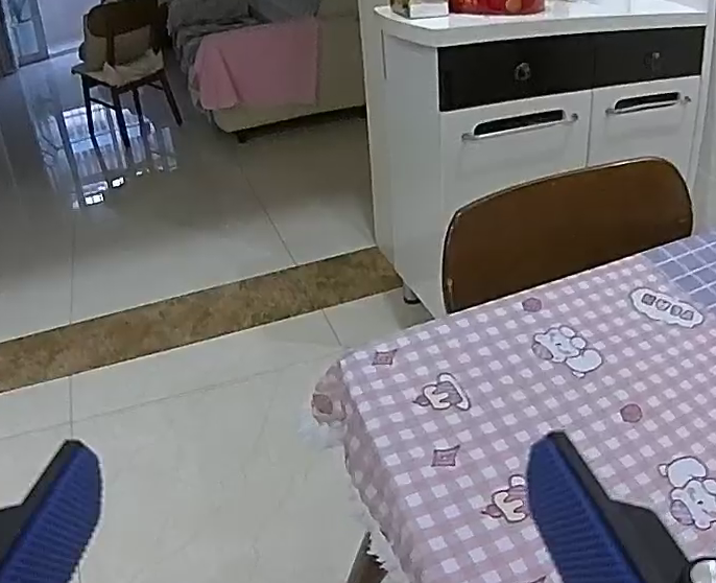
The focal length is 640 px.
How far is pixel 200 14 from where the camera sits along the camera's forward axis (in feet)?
13.385

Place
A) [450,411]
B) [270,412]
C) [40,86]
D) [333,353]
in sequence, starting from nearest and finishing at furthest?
[450,411] < [270,412] < [333,353] < [40,86]

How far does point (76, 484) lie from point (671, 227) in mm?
956

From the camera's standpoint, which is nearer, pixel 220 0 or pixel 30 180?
pixel 30 180

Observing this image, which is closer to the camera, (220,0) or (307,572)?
(307,572)

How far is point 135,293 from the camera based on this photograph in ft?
6.932

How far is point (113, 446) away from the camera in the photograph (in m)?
1.528

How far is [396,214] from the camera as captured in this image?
189.1 centimetres

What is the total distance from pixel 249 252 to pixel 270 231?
0.527 feet

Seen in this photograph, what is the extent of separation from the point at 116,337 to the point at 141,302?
197 mm

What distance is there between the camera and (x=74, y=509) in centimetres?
10.7

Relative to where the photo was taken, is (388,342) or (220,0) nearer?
(388,342)

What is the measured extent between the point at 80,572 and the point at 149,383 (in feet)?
2.050

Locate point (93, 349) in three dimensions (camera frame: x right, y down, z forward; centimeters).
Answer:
(-81.3, 18.3, 186.3)

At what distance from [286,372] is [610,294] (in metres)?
1.143

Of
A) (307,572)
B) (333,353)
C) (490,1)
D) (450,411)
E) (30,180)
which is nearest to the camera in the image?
(450,411)

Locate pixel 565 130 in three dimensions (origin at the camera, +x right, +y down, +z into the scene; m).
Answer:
(0.523, -0.399, 1.519)

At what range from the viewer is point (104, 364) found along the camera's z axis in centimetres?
180.8

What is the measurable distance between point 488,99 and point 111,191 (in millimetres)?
2037

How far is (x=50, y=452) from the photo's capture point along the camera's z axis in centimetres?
151.0

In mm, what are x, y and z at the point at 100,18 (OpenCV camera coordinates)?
(-1335, -1437, 2967)

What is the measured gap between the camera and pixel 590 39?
55.48 inches

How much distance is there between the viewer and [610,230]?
0.867 metres
